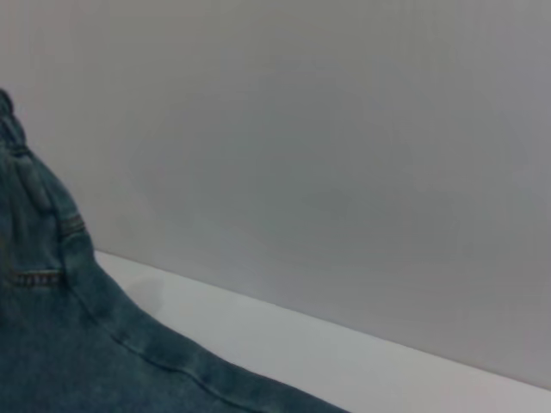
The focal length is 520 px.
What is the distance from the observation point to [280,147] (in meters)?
0.311

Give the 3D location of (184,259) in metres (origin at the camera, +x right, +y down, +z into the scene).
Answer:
(-0.073, 0.039, 0.395)

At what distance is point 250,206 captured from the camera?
0.341m

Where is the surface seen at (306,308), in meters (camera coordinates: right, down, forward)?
(0.017, 0.068, 0.353)

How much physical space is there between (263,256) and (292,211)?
46 mm

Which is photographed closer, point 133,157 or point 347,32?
point 347,32

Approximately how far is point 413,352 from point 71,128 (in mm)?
291

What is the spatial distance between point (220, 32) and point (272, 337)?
0.630 ft

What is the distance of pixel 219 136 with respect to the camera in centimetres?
32.9

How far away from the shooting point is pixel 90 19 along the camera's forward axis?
34.6 centimetres

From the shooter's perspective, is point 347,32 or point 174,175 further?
point 174,175

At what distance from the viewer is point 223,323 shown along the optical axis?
1.165 feet

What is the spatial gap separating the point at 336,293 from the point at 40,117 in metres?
0.266

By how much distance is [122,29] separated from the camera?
0.336 m

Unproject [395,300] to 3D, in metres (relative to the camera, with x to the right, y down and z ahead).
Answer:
(0.069, 0.056, 0.314)

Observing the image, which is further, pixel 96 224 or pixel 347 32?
pixel 96 224

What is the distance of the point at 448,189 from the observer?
0.886 ft

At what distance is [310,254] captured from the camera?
0.332 metres

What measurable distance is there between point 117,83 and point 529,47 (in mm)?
253

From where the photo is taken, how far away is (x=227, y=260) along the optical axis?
372 mm

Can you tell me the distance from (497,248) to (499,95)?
0.079 m
